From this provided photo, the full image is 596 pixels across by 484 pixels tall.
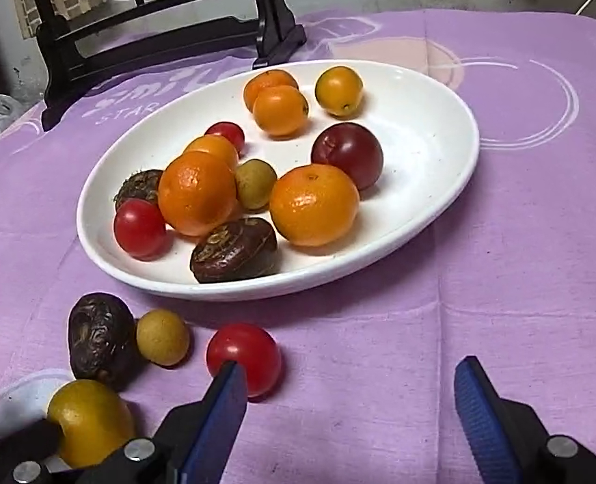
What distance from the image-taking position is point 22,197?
34.9cm

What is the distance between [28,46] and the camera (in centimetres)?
120.9

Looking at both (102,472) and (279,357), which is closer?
(102,472)

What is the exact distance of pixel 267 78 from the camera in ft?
1.03

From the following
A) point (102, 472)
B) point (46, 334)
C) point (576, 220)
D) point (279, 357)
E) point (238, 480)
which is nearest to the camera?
point (102, 472)

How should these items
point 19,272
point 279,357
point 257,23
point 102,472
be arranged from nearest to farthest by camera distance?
point 102,472, point 279,357, point 19,272, point 257,23

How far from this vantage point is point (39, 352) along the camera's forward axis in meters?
0.20

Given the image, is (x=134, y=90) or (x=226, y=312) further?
(x=134, y=90)

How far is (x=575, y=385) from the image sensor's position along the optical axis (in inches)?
4.98

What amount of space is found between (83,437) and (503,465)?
0.14m

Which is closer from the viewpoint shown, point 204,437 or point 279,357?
point 204,437

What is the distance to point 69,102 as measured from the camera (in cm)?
53.9

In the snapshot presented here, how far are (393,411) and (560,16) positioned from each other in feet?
1.74

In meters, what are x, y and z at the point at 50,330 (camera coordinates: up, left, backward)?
(-0.050, 0.149, -0.215)

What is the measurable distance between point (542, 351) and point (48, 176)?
0.43 metres

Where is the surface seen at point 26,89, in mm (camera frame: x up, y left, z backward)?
(606, 1097, -1341)

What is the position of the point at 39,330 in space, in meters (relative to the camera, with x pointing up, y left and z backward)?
(-0.051, 0.159, -0.217)

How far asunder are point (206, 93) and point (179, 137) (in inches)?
1.88

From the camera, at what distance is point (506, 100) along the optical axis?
27.7 cm

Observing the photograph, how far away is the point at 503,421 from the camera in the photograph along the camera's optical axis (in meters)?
0.08

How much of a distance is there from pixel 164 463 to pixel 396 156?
0.748 feet

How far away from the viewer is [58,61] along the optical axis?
50.7 cm
